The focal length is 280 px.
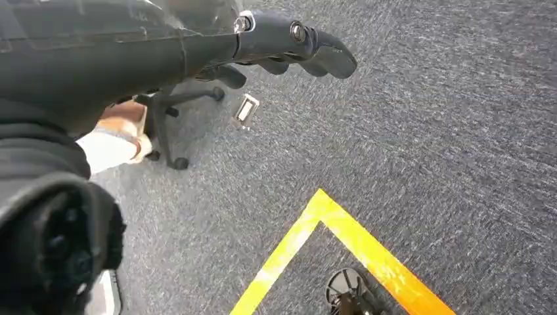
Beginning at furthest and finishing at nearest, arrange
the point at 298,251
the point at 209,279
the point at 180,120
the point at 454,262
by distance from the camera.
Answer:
1. the point at 180,120
2. the point at 209,279
3. the point at 298,251
4. the point at 454,262

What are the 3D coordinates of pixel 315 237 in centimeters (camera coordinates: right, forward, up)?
(7.5, 65.4, -18.4)

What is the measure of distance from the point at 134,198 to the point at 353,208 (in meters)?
1.117

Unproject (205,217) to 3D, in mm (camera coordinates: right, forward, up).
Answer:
(-258, 938, -196)

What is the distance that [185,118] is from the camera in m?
1.179

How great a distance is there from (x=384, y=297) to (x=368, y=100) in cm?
42.0

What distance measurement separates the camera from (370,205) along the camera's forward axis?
1.927 feet

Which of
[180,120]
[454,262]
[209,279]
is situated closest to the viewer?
[454,262]

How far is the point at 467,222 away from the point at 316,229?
30.5 centimetres

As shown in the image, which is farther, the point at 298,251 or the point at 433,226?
the point at 298,251

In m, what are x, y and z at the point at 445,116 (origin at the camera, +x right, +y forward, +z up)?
(0.311, 0.538, 0.082)

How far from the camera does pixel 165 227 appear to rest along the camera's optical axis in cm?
109.1

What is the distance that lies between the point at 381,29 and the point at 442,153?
0.354 metres

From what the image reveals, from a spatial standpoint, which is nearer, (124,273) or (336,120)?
(336,120)

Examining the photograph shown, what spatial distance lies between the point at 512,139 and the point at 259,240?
594 millimetres

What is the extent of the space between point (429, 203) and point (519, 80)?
10.25 inches

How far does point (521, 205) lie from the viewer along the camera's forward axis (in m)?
0.430

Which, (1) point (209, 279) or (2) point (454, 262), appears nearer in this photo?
(2) point (454, 262)

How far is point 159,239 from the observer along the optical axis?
3.605 ft

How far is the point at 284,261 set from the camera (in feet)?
2.276

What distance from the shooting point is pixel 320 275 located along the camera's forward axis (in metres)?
0.620

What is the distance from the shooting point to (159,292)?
3.296 ft

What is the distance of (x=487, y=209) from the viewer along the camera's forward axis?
17.97 inches
